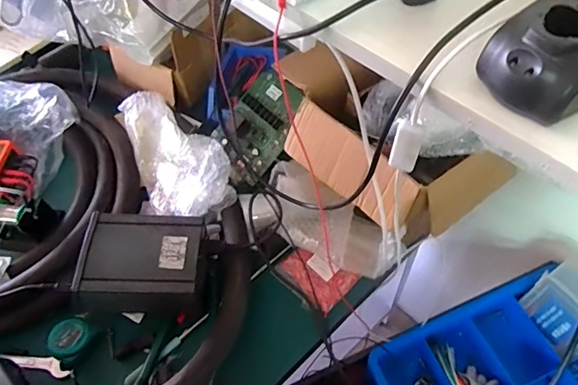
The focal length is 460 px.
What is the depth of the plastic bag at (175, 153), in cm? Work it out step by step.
Edge pixels: (153, 92), (196, 216)
Physical span ≈ 24.0 cm
Span in the image = √((196 - 153)² + (216 - 92)²) = 131 px
Distance = focal length × physical span / span in the image = 460 × 24.0 / 131 = 84.3 cm
